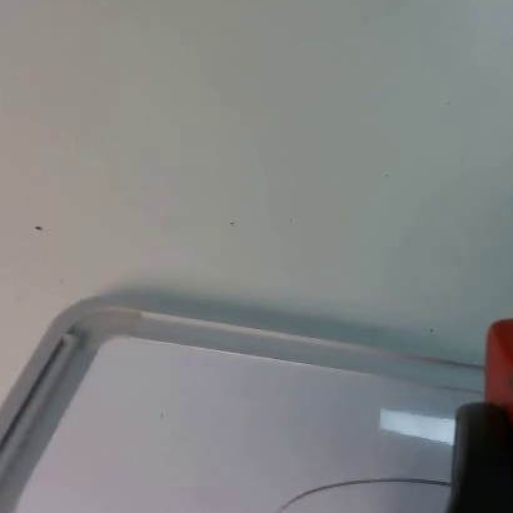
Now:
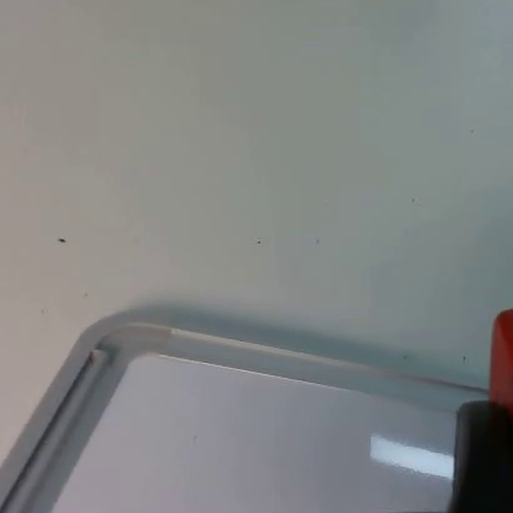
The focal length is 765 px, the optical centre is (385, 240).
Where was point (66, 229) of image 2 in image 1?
[41, 218]
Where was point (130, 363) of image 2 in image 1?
[101, 346]
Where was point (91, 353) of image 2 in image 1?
[62, 338]
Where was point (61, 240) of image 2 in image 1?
[38, 228]
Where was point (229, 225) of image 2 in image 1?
[202, 208]
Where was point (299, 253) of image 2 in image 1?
[270, 233]
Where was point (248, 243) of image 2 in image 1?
[220, 225]
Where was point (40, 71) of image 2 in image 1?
[17, 62]
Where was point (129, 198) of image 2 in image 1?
[103, 185]
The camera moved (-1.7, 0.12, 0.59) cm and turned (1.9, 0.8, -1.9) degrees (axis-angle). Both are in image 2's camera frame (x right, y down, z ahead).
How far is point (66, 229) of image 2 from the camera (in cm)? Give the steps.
Match in image 1: (41, 218)
Lens distortion: small
With the camera's turn undone = (41, 218) rotated by (-1.9, -0.8, 1.9) degrees = (29, 232)
Shift in x = 29 - 66 = -37 px
Pixels from centre = 29 - 385 = -356 px
Depth = (focal length × move right - pixels from centre × move ahead) / shift = (765 × (-1.7) - (-356) × 0.59) / (-37) = (-1300.5 - (-210.04)) / (-37) = -1090.46 / (-37) = 29.5 cm
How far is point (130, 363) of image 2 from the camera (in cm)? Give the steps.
Match in image 1: (101, 346)
Lens distortion: small
With the camera's turn undone = (101, 346) rotated by (-1.9, -0.8, 1.9) degrees = (84, 363)
Shift in x = 84 - 130 = -46 px
Pixels from centre = 84 - 385 = -301 px
Depth = (focal length × move right - pixels from centre × move ahead) / shift = (765 × (-1.7) - (-301) × 0.59) / (-46) = (-1300.5 - (-177.59)) / (-46) = -1122.91 / (-46) = 24.4 cm
